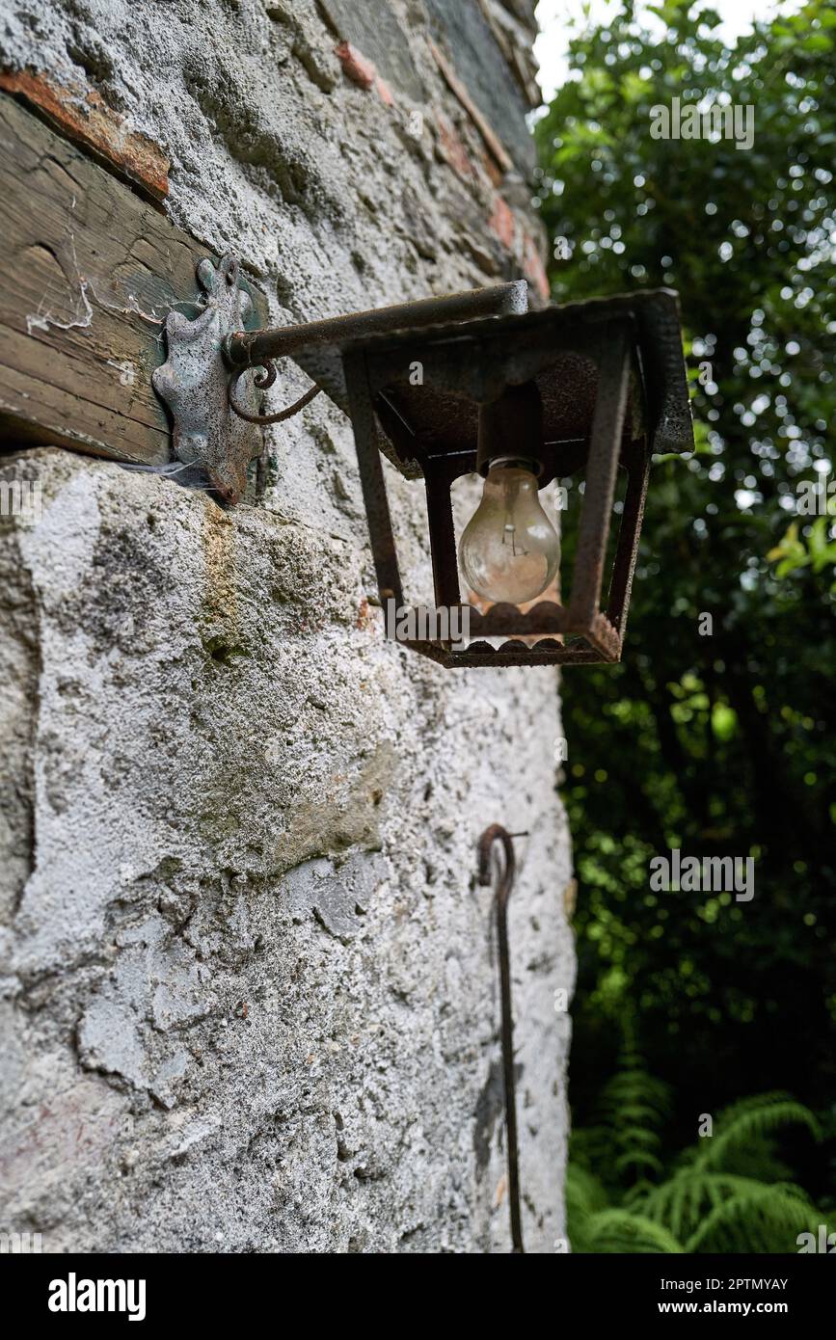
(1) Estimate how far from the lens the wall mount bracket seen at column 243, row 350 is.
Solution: About 0.75 m.
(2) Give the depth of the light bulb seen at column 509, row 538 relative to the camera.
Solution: About 0.68 m.
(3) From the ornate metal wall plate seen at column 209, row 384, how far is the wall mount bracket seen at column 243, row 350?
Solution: About 0.03 m.
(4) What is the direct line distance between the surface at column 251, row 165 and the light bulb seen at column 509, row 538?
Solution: About 0.37 m.
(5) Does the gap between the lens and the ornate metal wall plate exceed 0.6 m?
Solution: Yes.
